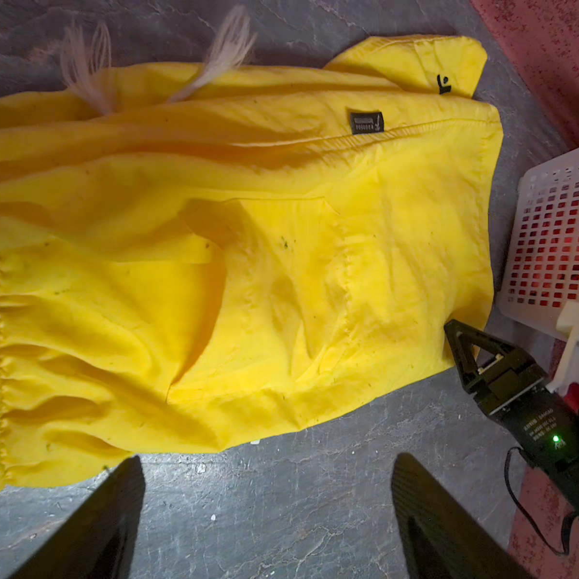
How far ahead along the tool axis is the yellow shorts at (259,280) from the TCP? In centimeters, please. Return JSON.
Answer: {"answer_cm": 12.6}
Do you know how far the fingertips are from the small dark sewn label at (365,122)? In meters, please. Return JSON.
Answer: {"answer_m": 0.258}
